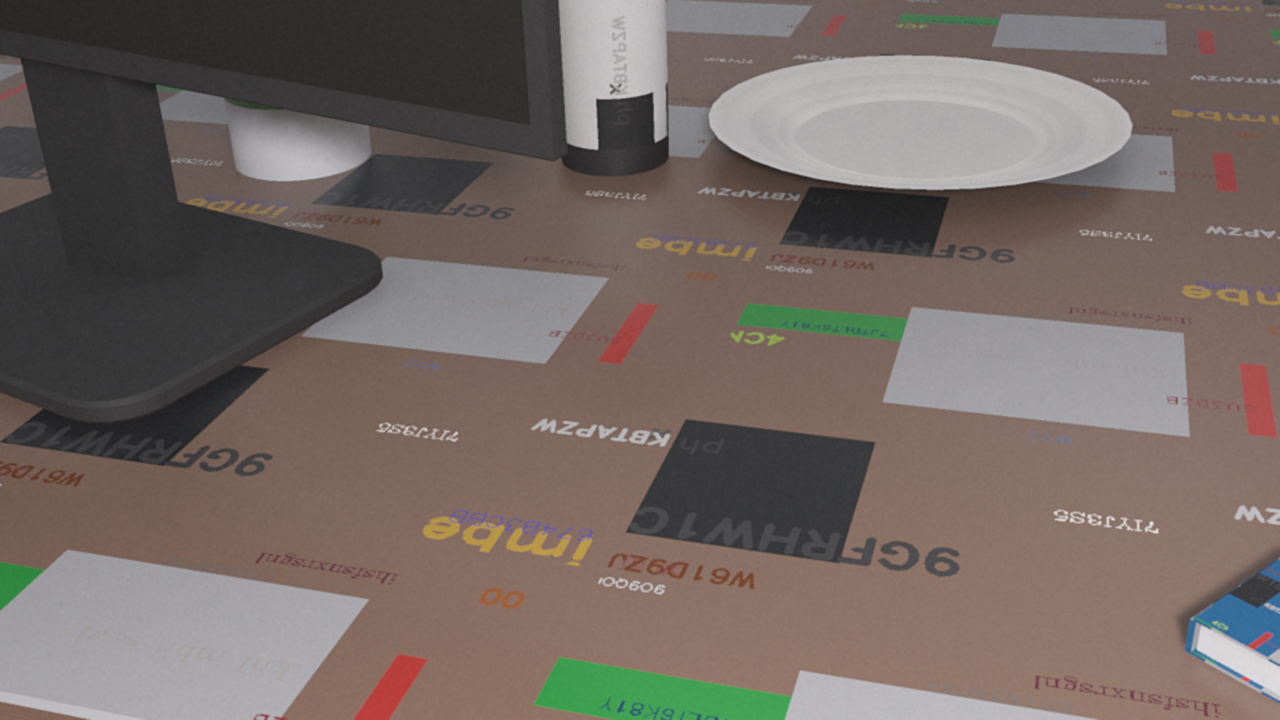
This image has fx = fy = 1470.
Depth reading at point column 224, row 283? Use mm. Write numbers in words.
Answer: Six hundred fifty-six millimetres
Report the depth value at point column 731, row 75. Use mm. Write numbers in words.
Answer: Nine hundred forty-four millimetres
which is nearer, point column 763, row 7 or point column 786, row 138
Answer: Point column 786, row 138
What is the depth value of the plate @ column 920, row 122? Use mm. Write numbers in words.
Answer: Eight hundred thirty-eight millimetres
